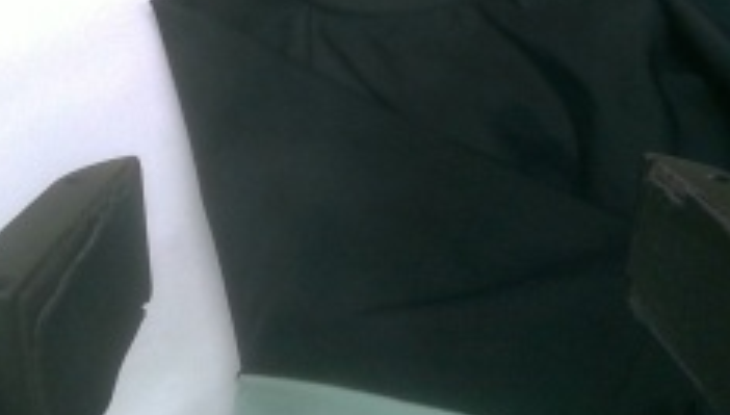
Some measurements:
**Along the viewing direction, how far away is the spot at pixel column 38, row 51 in millimetres? Format: JSON**
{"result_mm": 205}

**Which object, the spot at pixel column 634, row 404 or the spot at pixel column 226, row 1, has more distance to the camera? Format: JSON**
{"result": "spot at pixel column 226, row 1"}

**Using depth, how far is the spot at pixel column 38, row 51 from the spot at pixel column 681, row 57 in millimetres? Format: JSON**
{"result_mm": 219}

**Say the depth of the spot at pixel column 116, row 185. Answer in millimetres. Format: JSON**
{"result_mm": 87}

**Depth to the spot at pixel column 681, row 57, please. Answer in millimetres. Format: JSON**
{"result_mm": 244}

**Give the depth of the spot at pixel column 469, row 173 relative to the camera. Answer in millimetres. Format: JSON**
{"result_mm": 198}

**How far away from the viewer does the spot at pixel column 26, row 70 sit in millimetres? Format: JSON**
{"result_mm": 201}

**Based on this photo, what's the distance between the spot at pixel column 116, row 185 and the spot at pixel column 469, row 173 in millimetres? Format: JSON**
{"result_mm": 128}

